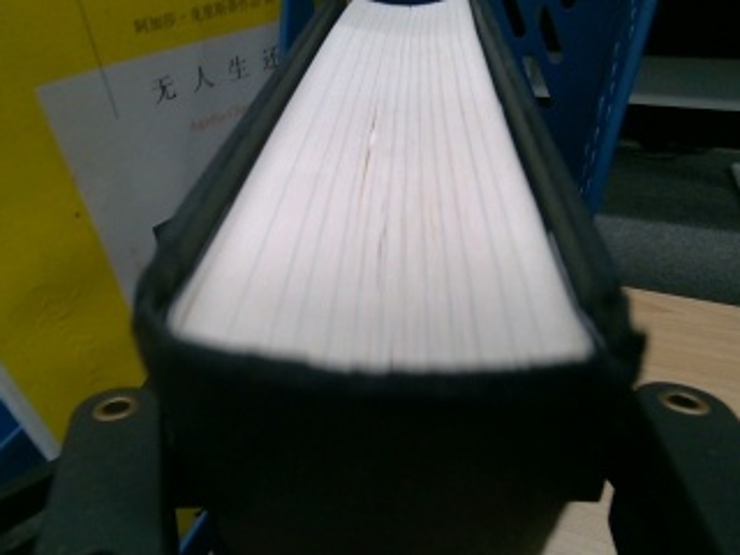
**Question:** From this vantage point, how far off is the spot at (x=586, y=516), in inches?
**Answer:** 9.5 in

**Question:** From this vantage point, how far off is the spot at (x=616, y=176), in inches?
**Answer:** 71.4 in

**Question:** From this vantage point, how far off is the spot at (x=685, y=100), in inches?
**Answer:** 62.4 in

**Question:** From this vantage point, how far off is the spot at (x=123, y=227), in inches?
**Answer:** 5.5 in

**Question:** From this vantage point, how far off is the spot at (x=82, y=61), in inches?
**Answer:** 4.5 in

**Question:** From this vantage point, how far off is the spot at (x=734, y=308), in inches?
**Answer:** 13.8 in

